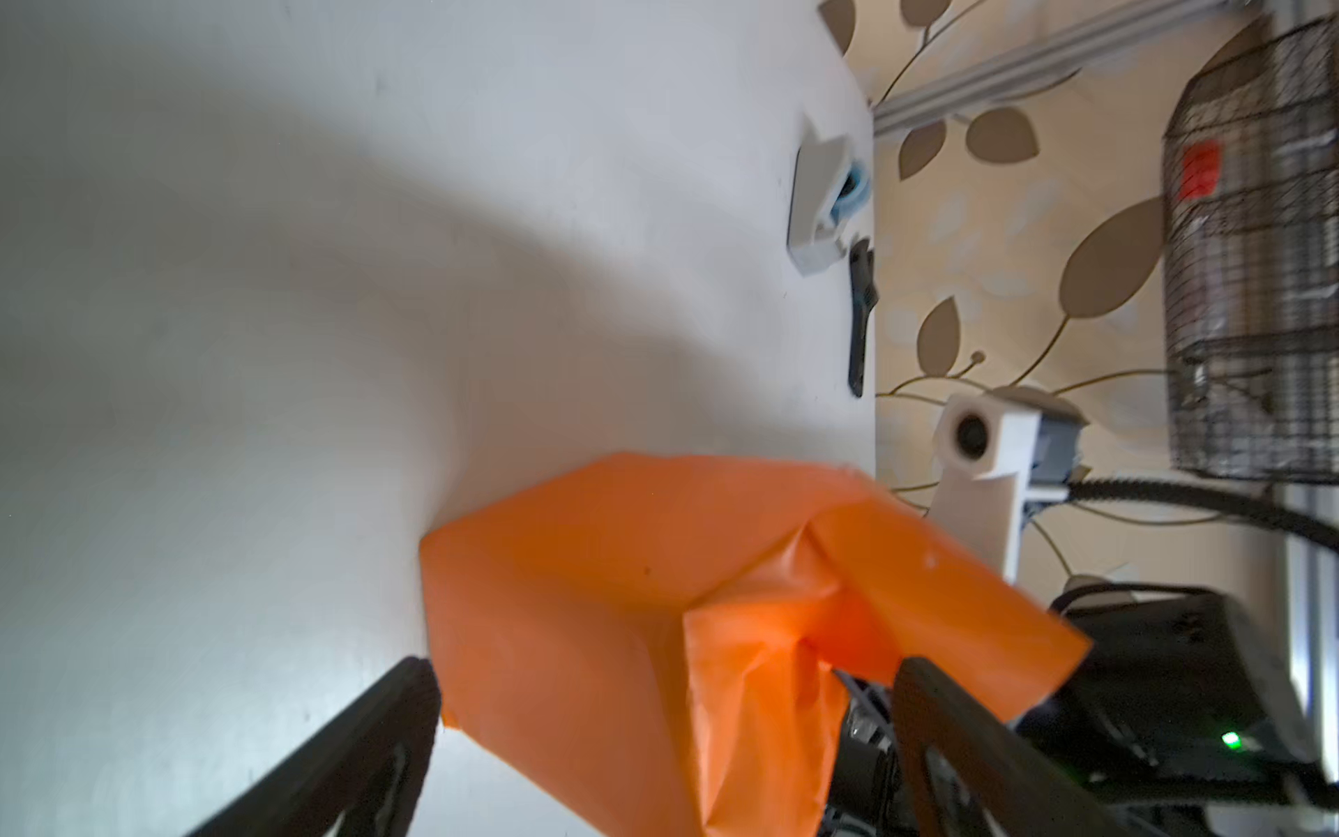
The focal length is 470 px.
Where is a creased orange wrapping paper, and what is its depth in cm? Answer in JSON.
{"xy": [653, 602], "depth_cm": 11.9}
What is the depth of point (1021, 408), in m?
0.200
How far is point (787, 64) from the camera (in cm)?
45.6
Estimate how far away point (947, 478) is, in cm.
22.7
